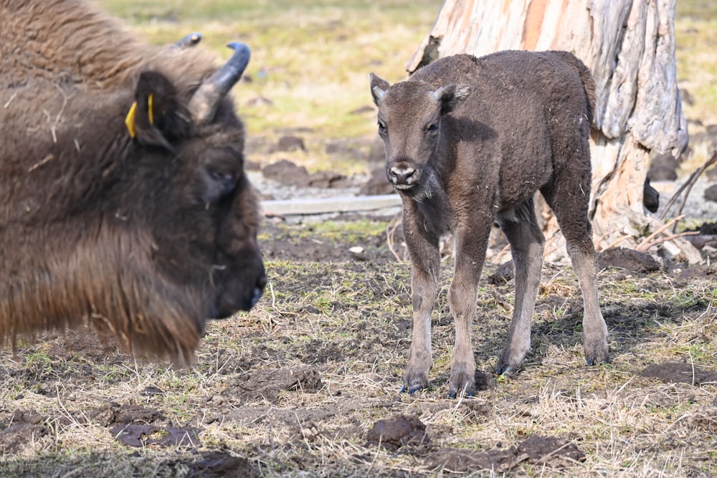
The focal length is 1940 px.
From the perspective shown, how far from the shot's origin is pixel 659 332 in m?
15.5

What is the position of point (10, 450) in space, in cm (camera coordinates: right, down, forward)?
(-196, 119, 1095)

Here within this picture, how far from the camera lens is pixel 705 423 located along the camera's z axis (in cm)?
1128

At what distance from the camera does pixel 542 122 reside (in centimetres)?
1423

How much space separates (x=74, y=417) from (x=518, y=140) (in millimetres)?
3921

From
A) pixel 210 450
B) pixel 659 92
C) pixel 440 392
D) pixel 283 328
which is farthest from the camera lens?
pixel 659 92

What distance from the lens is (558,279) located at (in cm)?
1842

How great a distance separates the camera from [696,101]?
4916 centimetres

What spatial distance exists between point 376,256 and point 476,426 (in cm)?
1096

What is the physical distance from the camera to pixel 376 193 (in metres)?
31.1

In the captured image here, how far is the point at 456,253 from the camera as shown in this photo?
13.5m

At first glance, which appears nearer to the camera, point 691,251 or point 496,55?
point 496,55

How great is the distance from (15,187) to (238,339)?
6.76 metres

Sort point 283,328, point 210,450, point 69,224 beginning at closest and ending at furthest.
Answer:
point 69,224 < point 210,450 < point 283,328

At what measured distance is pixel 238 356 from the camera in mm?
14758

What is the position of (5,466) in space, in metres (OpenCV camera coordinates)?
(-1.93, 1.24, 10.60)

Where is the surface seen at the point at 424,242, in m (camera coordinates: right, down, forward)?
(0.47, 0.03, 13.75)

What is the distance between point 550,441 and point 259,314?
5.84m

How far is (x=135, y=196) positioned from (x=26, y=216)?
0.54 metres

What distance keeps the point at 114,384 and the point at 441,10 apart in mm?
9312

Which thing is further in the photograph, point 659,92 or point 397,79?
point 397,79

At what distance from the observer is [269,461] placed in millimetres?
10539

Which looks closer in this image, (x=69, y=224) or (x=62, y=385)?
(x=69, y=224)
